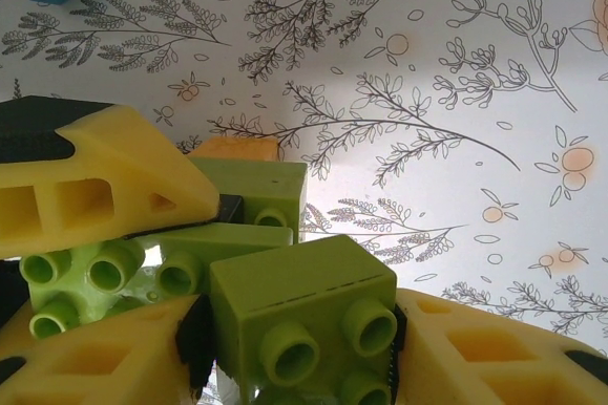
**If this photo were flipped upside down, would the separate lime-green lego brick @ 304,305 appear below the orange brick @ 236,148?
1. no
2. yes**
1

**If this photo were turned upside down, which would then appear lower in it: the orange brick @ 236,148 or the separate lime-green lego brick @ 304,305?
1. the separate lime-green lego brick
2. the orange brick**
2

